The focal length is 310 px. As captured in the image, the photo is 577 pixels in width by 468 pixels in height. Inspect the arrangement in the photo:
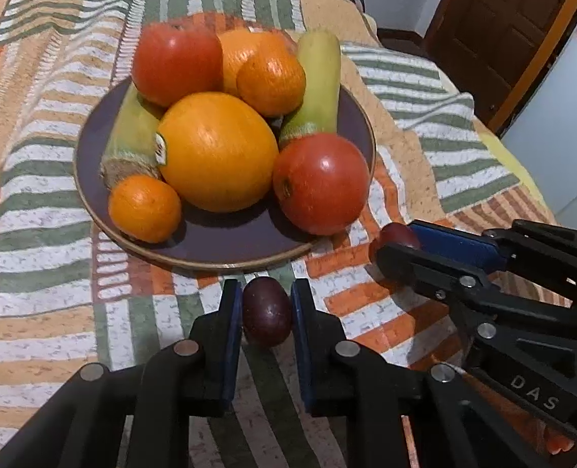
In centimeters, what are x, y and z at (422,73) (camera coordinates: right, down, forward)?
(15.5, -17.7, 29.5)

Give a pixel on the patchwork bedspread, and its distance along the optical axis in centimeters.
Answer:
[14,197], 13.4 centimeters

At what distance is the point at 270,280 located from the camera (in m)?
0.12

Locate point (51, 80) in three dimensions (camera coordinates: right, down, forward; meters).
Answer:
(-0.192, -0.122, 0.176)

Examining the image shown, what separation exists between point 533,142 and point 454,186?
43.87 inches

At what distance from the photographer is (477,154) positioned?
24.7 cm

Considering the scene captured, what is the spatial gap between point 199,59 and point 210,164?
5.9 cm

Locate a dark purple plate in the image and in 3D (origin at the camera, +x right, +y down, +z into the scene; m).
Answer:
(228, 245), at (-0.029, 0.006, 0.150)

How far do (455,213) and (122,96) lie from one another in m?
0.26

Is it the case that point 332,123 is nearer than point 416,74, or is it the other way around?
point 332,123

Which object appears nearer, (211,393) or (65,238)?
(211,393)

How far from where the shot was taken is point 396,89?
26.4 centimetres

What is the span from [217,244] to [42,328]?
0.10m

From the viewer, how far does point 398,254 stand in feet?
0.45

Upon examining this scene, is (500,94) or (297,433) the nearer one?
(297,433)

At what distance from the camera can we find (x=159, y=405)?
58 millimetres

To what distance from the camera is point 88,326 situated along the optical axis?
0.392 feet

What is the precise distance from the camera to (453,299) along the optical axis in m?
0.11

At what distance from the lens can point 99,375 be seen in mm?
63
